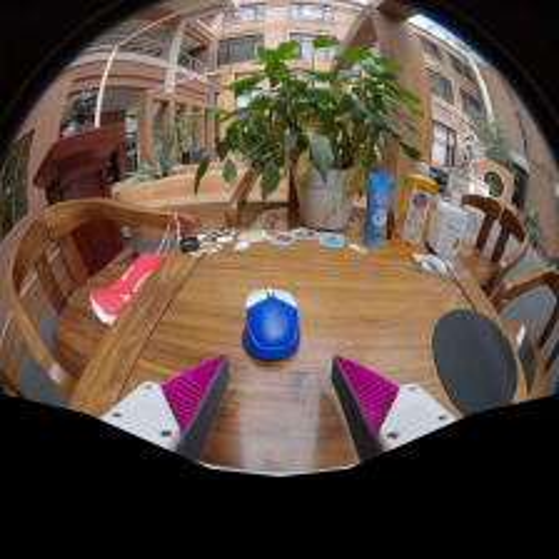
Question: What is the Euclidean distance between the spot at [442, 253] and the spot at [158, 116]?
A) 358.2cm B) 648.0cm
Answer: B

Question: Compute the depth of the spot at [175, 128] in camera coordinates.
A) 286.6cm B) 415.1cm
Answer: B

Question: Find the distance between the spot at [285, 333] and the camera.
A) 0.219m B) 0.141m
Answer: A

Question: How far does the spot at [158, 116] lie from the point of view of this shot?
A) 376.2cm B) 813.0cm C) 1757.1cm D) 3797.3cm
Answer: A

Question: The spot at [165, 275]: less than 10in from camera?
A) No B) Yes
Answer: A

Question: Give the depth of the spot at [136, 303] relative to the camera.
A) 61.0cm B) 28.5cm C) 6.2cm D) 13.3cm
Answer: B

